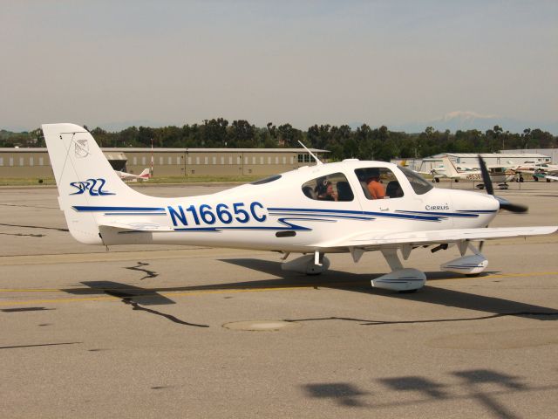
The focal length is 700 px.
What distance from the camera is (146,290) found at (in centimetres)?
1220

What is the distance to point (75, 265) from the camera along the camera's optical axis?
50.2ft

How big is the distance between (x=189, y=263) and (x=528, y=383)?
32.6 feet

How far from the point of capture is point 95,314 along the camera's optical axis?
10.0m

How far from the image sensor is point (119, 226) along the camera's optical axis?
1081 centimetres

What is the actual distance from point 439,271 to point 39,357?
901 cm

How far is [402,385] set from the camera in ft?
21.8

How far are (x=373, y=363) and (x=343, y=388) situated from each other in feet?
3.19

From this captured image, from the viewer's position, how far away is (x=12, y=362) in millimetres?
7445

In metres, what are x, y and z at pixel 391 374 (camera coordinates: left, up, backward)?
(-1.13, -1.66, -7.01)

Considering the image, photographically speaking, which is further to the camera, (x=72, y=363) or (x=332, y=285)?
(x=332, y=285)

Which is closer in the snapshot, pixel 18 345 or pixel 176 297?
pixel 18 345

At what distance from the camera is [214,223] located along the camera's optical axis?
11.5m

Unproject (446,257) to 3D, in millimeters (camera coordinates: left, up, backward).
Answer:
(-3982, -1148, -16578)

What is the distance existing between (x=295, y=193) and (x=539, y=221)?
16.8 m

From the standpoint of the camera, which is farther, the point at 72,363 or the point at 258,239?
the point at 258,239

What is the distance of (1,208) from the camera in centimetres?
3641

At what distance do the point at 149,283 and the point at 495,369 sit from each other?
24.3 feet

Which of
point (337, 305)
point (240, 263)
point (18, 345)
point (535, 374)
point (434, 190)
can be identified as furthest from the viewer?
point (240, 263)

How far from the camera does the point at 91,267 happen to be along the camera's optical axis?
49.3 ft

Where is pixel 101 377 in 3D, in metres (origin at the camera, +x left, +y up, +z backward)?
(1.75, -1.66, -6.89)

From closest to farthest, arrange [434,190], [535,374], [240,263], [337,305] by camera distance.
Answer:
[535,374] < [337,305] < [434,190] < [240,263]

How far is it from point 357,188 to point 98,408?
7.19 metres
